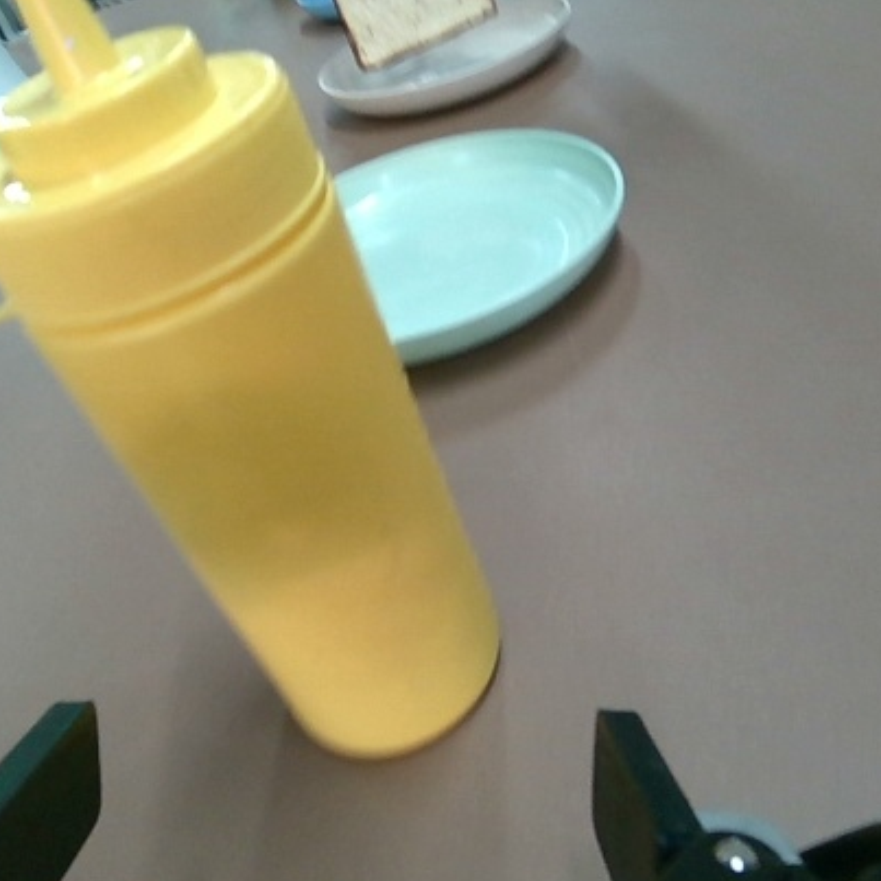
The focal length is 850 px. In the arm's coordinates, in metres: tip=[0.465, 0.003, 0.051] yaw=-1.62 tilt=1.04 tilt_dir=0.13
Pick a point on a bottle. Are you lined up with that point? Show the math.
Bottle: pixel (241, 416)
Going straight down, the gripper lands at: (437, 855)
Gap right in the picture ≈ -0.001 m
Gap up in the picture ≈ 0.026 m
Picture right, in the arm's axes = (cos(yaw), sin(yaw)) = (cos(-1.62), sin(-1.62)) = (-0.049, -0.999)
Picture up, in the arm's axes = (-sin(yaw), cos(yaw)) = (0.999, -0.049)
Move = gap right * picture right + gap up * picture up = -0.001 * (-0.049, -0.999) + 0.026 * (0.999, -0.049) = (0.026, 0.000) m
Target = tip + move = (0.465, 0.003) + (0.026, 0.000) = (0.491, 0.003) m
Distance to move = sqrt(0.026^2 + 0.000^2) = 0.026 m
Lined up (within 0.02 m)? 0.026 >= 0.02, so no
